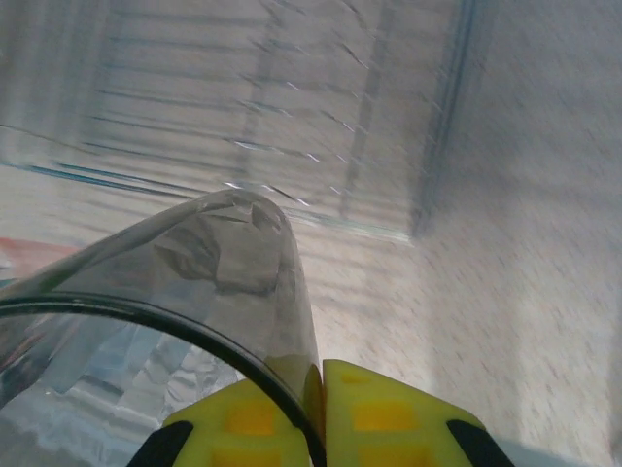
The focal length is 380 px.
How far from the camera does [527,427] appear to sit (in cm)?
32.4

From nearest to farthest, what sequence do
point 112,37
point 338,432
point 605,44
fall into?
1. point 338,432
2. point 605,44
3. point 112,37

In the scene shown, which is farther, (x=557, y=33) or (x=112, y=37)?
(x=112, y=37)

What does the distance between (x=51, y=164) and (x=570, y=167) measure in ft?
1.80

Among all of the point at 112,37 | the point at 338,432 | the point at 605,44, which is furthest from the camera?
the point at 112,37

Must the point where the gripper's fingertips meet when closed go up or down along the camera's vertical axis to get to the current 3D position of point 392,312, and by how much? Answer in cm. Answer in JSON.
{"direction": "down", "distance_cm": 3.6}

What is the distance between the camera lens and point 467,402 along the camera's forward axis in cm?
33.5

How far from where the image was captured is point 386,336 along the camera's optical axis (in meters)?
0.35

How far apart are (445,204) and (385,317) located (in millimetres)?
119

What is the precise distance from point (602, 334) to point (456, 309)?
11.8cm

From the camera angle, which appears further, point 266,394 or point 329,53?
point 329,53

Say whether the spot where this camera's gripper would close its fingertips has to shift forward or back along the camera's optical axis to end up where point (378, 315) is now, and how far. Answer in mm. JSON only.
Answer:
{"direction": "forward", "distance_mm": 265}

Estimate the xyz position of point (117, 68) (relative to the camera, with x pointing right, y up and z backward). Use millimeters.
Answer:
(-230, 198, -443)

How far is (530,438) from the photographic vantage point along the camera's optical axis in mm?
323

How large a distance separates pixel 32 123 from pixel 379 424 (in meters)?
0.46

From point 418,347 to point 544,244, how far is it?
0.14 meters

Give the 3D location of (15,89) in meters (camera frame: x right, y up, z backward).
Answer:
(-0.287, 0.143, -0.364)

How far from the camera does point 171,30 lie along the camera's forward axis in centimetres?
43.1

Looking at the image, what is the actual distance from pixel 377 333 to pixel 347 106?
223 millimetres

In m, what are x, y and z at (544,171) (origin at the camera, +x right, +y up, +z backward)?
(0.207, 0.059, -0.336)

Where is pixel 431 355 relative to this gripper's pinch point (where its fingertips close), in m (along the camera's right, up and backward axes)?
(0.107, -0.073, -0.252)

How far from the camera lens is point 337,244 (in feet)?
1.22

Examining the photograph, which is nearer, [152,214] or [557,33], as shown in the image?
[557,33]

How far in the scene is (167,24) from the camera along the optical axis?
432 mm

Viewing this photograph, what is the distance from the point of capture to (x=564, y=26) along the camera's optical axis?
0.34m

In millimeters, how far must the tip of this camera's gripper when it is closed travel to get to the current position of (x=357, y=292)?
274

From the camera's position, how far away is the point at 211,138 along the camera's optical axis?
0.41 m
